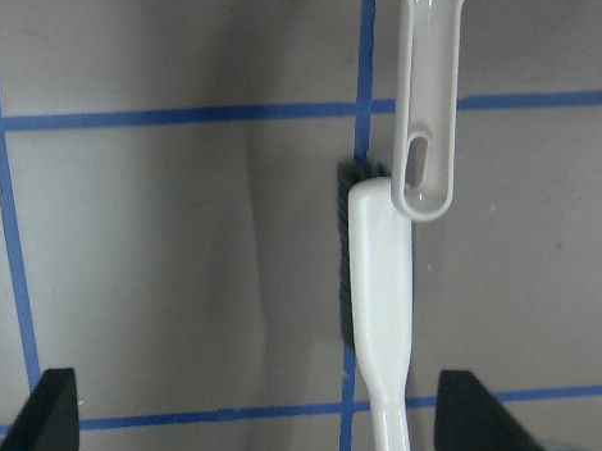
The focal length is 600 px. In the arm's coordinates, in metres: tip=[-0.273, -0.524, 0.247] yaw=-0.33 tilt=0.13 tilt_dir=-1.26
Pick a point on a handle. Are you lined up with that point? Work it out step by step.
Handle: at (431, 9)
Where the gripper would land: (208, 179)
Error right in the image: about 0.116 m
Error up in the image: about 0.102 m
Image right, in the arm's axes = (cos(yaw), sin(yaw)) = (cos(-0.33), sin(-0.33)) = (0.946, -0.324)
Image up, in the arm's axes = (-sin(yaw), cos(yaw)) = (0.324, 0.946)
Move = error right * image right + error up * image up = 0.116 * (0.946, -0.324) + 0.102 * (0.324, 0.946) = (0.143, 0.059) m
Goal = tip + move = (-0.273, -0.524) + (0.143, 0.059) = (-0.130, -0.465) m
Length of the move = sqrt(0.143^2 + 0.059^2) = 0.155 m
Lined up (within 0.02 m)? 0.155 >= 0.02, so no
